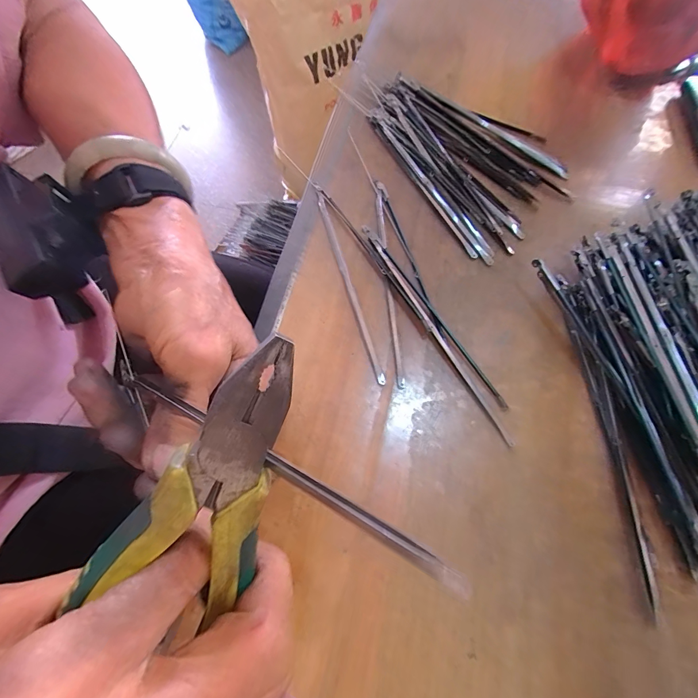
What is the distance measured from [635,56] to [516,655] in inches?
21.11

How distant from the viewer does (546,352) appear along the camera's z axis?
241mm

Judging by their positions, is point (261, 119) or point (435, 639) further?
point (261, 119)

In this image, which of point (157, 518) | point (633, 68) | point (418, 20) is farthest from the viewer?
point (418, 20)

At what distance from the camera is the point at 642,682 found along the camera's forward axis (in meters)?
0.172

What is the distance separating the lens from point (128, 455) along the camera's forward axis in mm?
155

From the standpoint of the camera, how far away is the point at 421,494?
201 millimetres

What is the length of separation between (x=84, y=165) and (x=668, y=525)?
0.402 m

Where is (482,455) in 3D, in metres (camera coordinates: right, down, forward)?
(0.084, 0.067, 0.210)

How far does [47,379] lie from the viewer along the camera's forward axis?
234 mm

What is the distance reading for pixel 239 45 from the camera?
133.5 cm

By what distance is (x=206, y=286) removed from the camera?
0.555 feet

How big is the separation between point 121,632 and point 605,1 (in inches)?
23.31

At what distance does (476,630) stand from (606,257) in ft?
0.850

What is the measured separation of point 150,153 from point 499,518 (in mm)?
305

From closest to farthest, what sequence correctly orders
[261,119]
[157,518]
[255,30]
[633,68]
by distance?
1. [157,518]
2. [633,68]
3. [255,30]
4. [261,119]

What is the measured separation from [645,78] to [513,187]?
0.207m

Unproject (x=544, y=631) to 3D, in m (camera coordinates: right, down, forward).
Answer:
(0.104, 0.150, 0.178)

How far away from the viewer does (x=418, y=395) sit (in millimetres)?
228

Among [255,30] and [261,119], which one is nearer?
[255,30]

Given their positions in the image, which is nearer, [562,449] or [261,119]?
[562,449]

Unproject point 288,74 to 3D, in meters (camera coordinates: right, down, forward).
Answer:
(-0.122, -0.557, 0.678)

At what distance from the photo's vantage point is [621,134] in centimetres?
35.1
